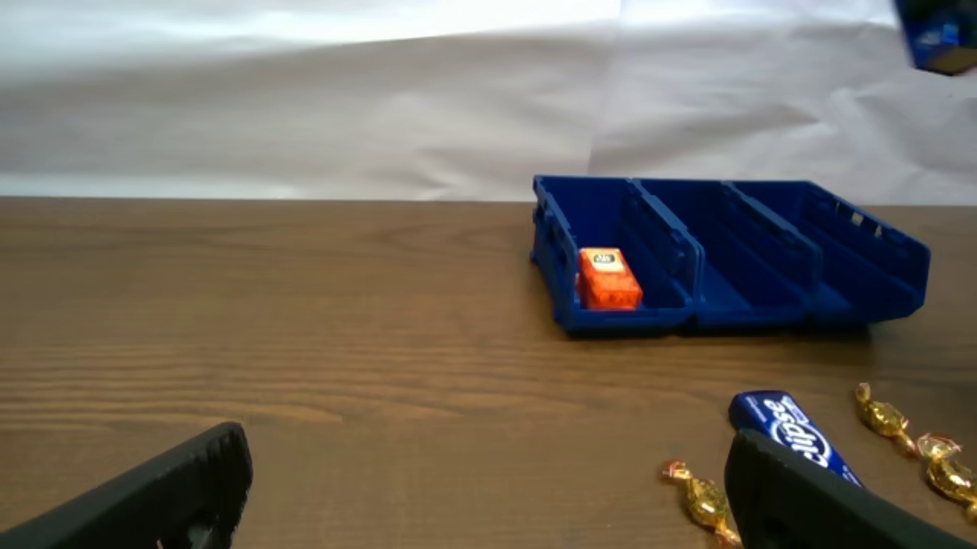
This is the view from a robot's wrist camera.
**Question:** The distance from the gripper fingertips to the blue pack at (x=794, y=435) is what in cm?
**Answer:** 28.2 cm

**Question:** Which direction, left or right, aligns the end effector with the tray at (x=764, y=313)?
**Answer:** right

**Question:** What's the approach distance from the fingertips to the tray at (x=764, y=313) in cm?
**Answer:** 28.4 cm

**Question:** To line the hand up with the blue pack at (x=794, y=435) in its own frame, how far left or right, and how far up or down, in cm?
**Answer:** right: 18.0 cm and down: 14.4 cm

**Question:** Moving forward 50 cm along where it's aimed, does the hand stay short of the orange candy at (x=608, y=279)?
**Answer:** no

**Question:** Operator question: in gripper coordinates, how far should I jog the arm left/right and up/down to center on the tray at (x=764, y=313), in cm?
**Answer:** right: 21.2 cm and down: 13.0 cm

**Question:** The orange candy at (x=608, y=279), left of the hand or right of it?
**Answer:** right

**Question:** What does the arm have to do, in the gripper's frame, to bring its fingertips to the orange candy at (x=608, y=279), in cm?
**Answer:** right: 8.6 cm, down: 10.6 cm and forward: 28.9 cm

